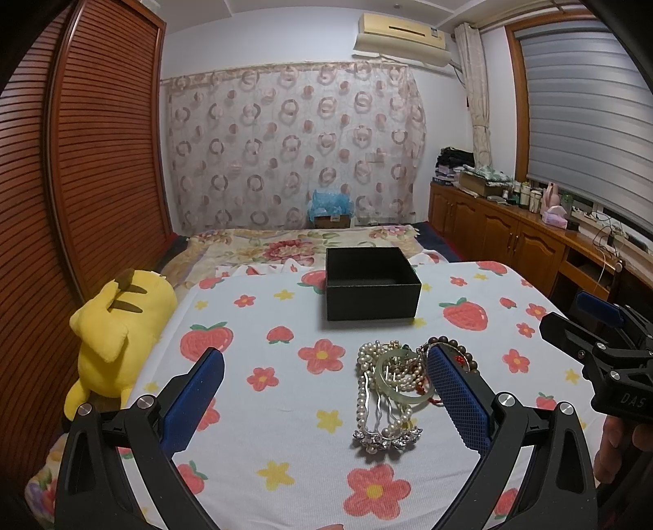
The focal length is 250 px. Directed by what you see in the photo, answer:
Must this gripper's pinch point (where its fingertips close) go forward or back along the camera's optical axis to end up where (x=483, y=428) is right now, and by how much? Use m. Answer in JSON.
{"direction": "back", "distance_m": 0.075}

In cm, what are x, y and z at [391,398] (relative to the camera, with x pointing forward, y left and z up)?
(21.9, -6.3, -11.7)

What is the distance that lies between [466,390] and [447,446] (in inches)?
6.65

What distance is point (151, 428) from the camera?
4.9 centimetres

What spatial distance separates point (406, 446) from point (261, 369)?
17.8 centimetres

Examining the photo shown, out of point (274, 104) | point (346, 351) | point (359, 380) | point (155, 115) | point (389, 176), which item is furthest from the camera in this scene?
point (389, 176)

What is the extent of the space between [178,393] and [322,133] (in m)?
2.209

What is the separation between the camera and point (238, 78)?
5.001ft

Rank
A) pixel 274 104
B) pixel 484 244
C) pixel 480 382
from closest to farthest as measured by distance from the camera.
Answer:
pixel 480 382 → pixel 484 244 → pixel 274 104

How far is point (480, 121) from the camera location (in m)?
1.566

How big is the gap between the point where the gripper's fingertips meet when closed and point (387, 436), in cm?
12.7

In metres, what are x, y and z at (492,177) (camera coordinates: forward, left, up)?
(1.388, -1.173, 0.707)

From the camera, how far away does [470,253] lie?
172.3 cm

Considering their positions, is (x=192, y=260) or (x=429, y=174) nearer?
(x=192, y=260)

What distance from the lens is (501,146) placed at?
154.0 cm

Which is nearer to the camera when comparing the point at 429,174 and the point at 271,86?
the point at 271,86

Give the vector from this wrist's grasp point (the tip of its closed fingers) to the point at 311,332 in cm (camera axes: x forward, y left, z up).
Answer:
(19.8, 2.0, -3.8)

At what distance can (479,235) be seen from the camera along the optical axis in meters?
1.578

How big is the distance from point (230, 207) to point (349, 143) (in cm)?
118.9

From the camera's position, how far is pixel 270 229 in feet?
7.253

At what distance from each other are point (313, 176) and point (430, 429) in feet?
7.005

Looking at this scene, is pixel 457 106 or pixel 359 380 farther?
pixel 457 106

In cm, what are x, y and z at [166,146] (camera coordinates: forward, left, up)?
(167.9, 142.5, 116.8)

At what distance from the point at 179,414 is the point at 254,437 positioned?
0.554ft

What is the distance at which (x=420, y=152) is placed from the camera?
1.998m

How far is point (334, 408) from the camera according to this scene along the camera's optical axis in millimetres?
226

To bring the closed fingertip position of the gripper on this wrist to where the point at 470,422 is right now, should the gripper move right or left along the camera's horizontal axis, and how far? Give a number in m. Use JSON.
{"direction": "right", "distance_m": 0.049}
